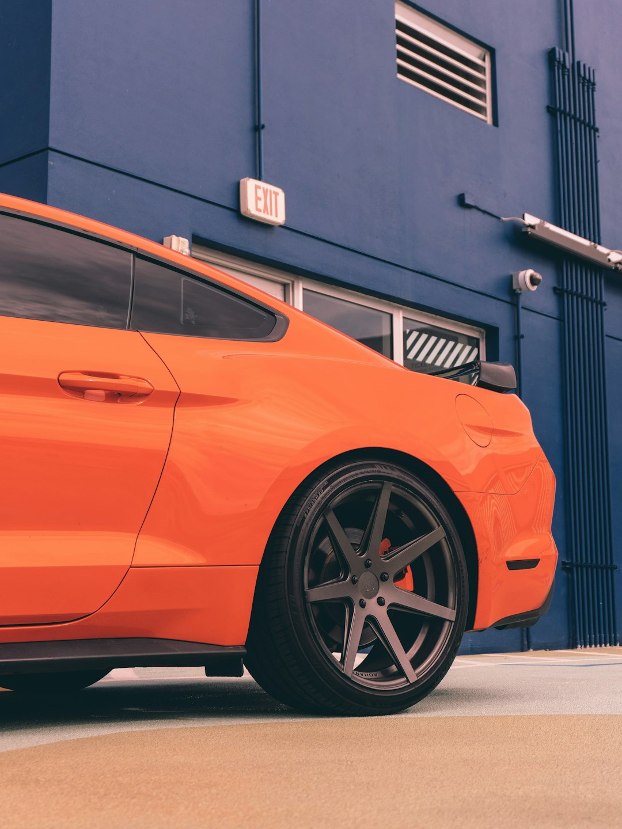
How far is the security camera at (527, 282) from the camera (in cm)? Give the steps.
Opposite edges: (511, 281), (541, 281)
Physical span ≈ 27.8 cm
Span in the image = 541 - 511 = 30 px
Focal length ≈ 990 px
Distance = focal length · physical span / span in the image = 990 · 27.8 / 30 = 917.4 cm
